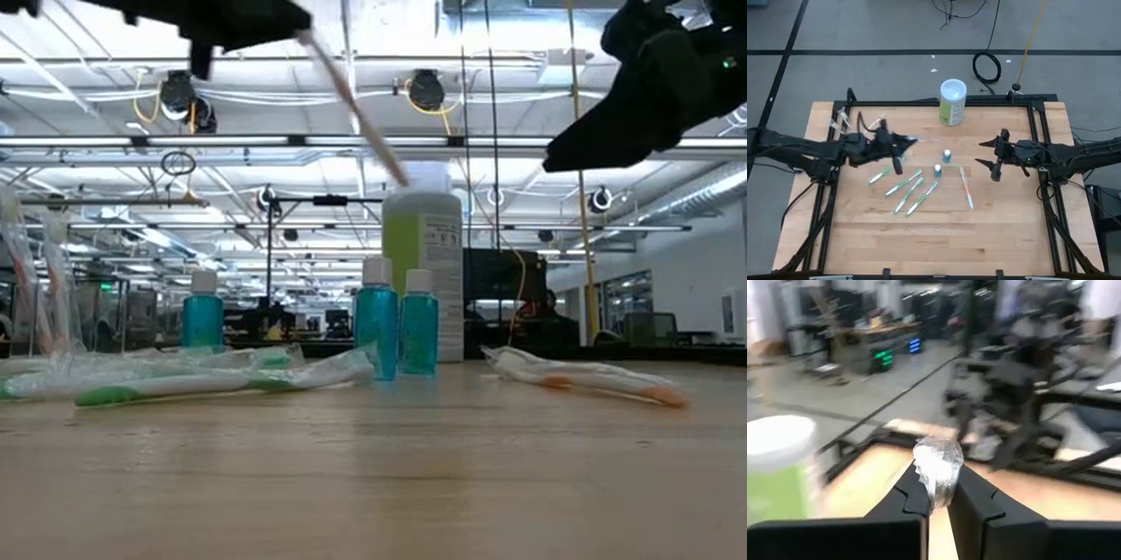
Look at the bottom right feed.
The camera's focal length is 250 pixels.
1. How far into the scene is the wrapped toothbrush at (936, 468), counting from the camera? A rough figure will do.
About 4 inches
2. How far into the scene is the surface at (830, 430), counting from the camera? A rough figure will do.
About 103 inches
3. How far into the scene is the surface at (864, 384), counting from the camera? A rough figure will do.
About 165 inches
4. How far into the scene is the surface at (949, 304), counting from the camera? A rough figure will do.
About 224 inches
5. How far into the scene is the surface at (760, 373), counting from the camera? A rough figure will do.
About 176 inches
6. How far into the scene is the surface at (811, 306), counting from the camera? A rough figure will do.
About 155 inches
